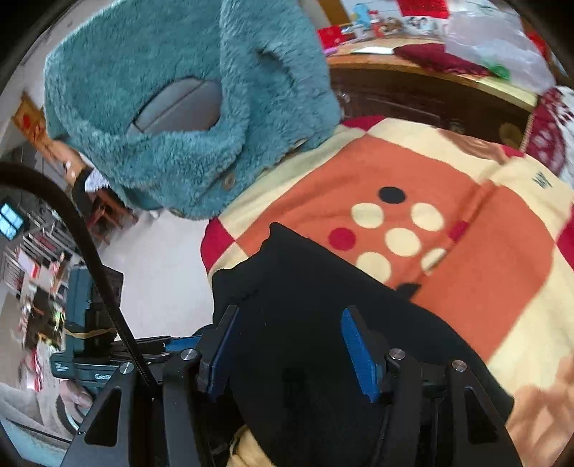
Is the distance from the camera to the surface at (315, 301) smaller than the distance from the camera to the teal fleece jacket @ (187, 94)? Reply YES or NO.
YES
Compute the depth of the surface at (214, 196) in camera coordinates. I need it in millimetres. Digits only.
328
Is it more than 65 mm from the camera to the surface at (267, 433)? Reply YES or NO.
YES
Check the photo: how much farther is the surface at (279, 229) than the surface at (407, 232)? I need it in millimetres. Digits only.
48
